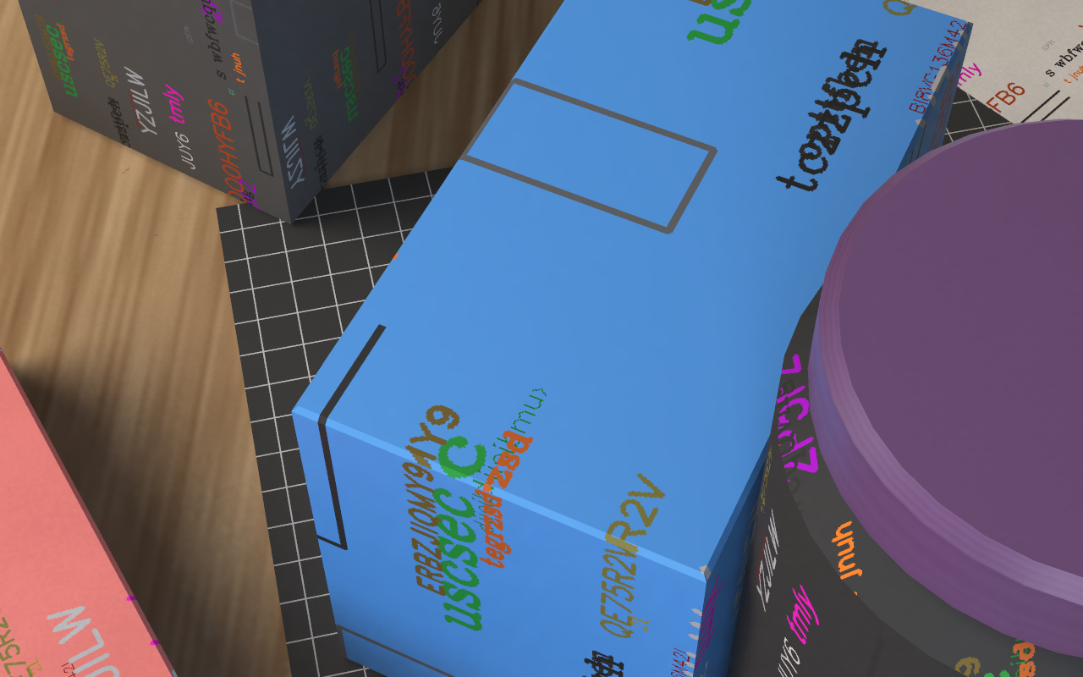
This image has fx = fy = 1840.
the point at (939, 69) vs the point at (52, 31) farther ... the point at (52, 31)
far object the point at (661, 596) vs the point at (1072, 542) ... the point at (661, 596)
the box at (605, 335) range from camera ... 10.6 inches
